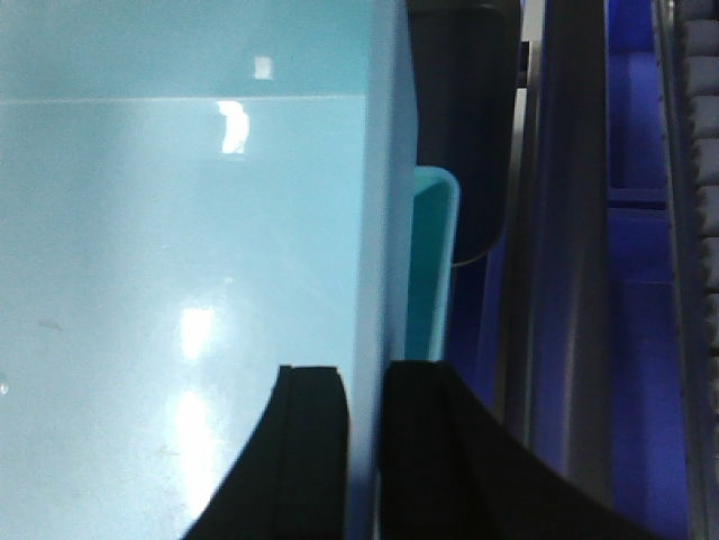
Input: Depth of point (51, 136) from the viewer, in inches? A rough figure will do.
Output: 9 in.
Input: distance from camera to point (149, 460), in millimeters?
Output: 206 mm.
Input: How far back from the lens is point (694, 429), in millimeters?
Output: 307 mm.
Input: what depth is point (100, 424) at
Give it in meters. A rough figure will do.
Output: 0.21 m.
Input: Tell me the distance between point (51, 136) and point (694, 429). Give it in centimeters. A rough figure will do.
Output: 35 cm.
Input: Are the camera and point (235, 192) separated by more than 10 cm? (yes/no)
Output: Yes.
